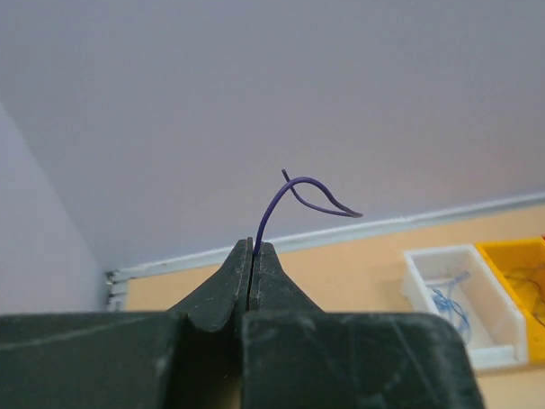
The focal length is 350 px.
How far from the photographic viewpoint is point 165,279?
655 millimetres

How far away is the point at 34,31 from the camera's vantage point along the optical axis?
40.9 centimetres

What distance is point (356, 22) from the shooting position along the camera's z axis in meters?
0.47

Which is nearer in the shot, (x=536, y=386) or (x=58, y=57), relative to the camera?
(x=58, y=57)

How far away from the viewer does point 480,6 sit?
0.49 meters

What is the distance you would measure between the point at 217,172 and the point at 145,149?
0.391 ft

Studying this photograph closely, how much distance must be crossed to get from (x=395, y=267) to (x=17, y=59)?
2.144ft

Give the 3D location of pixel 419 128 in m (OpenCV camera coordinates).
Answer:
(0.254, -0.131, 0.609)

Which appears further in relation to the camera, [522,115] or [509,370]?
[522,115]

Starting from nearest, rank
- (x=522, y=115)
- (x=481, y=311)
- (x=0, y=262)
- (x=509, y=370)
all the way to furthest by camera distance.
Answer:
(x=0, y=262), (x=509, y=370), (x=481, y=311), (x=522, y=115)

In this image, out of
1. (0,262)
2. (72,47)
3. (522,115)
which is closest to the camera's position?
(0,262)

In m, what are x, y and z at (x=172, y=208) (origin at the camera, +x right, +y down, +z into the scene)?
(-0.178, 0.007, 0.621)

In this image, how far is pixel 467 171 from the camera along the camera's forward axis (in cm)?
70.1

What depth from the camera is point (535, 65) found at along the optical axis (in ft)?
1.87

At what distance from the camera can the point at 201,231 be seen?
2.198 feet

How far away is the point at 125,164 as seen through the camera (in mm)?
547

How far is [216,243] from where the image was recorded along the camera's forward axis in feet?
2.29

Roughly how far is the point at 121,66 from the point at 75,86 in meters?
0.07

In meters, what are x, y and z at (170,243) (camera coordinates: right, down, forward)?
(-0.197, 0.076, 0.675)

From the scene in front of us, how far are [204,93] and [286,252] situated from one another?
0.34 metres

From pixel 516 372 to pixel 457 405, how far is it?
0.62 m

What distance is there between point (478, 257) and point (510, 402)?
0.666 feet

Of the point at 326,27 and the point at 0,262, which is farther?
the point at 326,27
